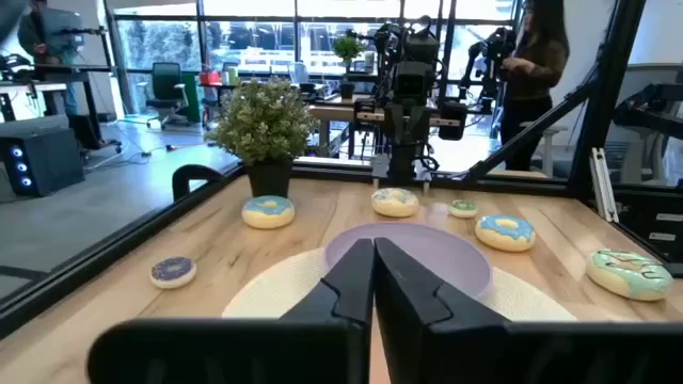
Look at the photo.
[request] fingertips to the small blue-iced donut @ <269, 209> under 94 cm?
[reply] Yes.
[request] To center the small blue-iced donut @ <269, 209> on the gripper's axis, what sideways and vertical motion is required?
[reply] Move 12.8 cm left and 14.8 cm down.
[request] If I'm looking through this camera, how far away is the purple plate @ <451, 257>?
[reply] Maybe 45.4 cm.
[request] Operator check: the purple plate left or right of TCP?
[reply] Right.
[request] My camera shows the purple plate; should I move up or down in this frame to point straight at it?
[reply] Camera frame says down.
